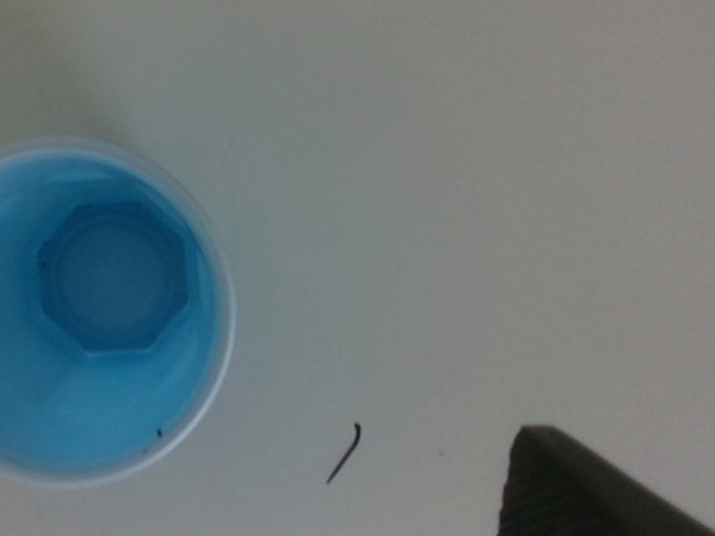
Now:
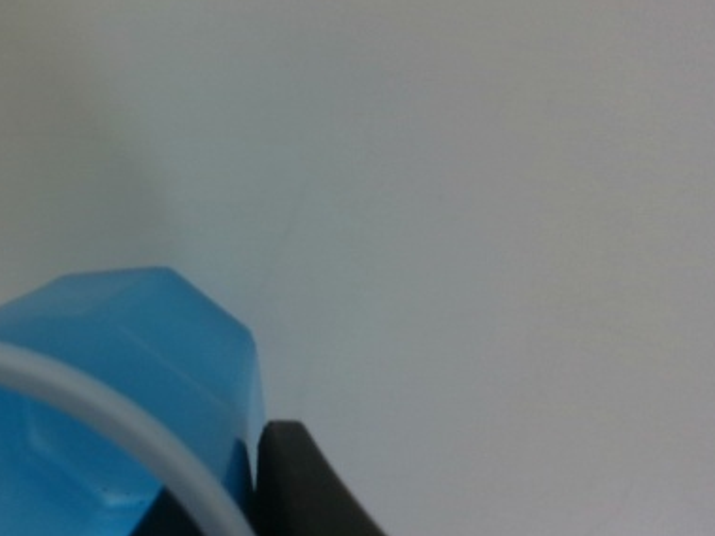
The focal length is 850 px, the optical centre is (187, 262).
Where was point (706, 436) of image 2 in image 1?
[499, 327]
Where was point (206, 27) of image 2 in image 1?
[163, 39]
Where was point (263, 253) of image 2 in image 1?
[198, 193]
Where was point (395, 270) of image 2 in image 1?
[287, 207]
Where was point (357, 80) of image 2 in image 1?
[262, 77]
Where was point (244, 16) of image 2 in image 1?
[188, 33]
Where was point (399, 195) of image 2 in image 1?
[290, 155]
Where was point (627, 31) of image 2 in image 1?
[436, 51]
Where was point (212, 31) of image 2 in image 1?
[167, 42]
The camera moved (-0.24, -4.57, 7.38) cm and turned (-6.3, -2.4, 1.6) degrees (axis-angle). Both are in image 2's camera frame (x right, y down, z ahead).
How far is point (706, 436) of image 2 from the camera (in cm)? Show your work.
Match in image 1: (499, 327)
Lens distortion: small
With the camera's turn undone = (499, 327) rotated by (6.3, 2.4, -1.6) degrees = (540, 224)
Shift in y = 224 - 436 = -212 px
Pixels from centre = 224 - 262 = -38 px
Depth = (focal length * move down - pixels from centre * move ahead) / shift = (850 * (-4.57) - (-38) * 7.38) / (-212) = (-3884.5 - (-280.44)) / (-212) = -3604.06 / (-212) = 17.0 cm
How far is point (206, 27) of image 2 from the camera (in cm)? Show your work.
Match in image 1: (163, 39)
Lens distortion: small
With the camera's turn undone = (163, 39) rotated by (6.3, 2.4, -1.6) degrees = (191, -64)
Shift in y = -64 - 27 = -91 px
Pixels from centre = -64 - 262 = -326 px
Depth = (focal length * move down - pixels from centre * move ahead) / shift = (850 * (-4.57) - (-326) * 7.38) / (-91) = (-3884.5 - (-2405.88)) / (-91) = -1478.62 / (-91) = 16.2 cm
